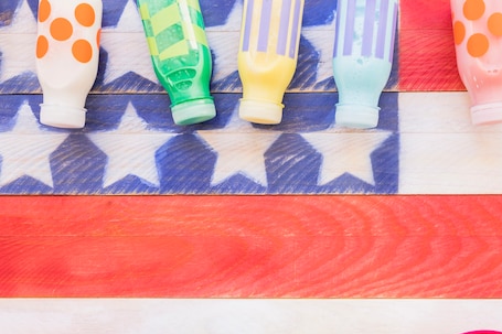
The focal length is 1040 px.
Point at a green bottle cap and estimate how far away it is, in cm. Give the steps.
Position in the image: (193, 111)
Endpoints: (172, 115), (215, 107)
Size in the image = sqrt((215 - 172)**2 + (115 - 107)**2) = 44 px
Real size ~ 3.8 cm
Distance from the camera = focal length * real size / size in the image = 1040 * 3.8 / 44 = 89.8 cm
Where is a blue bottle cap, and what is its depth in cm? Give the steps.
Position in the image: (356, 116)
Endpoints: (335, 114), (377, 118)
Size in the image = sqrt((377 - 335)**2 + (118 - 114)**2) = 42 px
Real size ~ 3.7 cm
Distance from the camera = focal length * real size / size in the image = 1040 * 3.7 / 42 = 91.6 cm
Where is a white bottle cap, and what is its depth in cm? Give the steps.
Position in the image: (62, 116)
Endpoints: (40, 114), (85, 118)
Size in the image = sqrt((85 - 40)**2 + (118 - 114)**2) = 45 px
Real size ~ 4.0 cm
Distance from the camera = focal length * real size / size in the image = 1040 * 4.0 / 45 = 92.4 cm
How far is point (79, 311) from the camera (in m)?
0.934
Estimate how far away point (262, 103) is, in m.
0.904
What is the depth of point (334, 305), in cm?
92.8
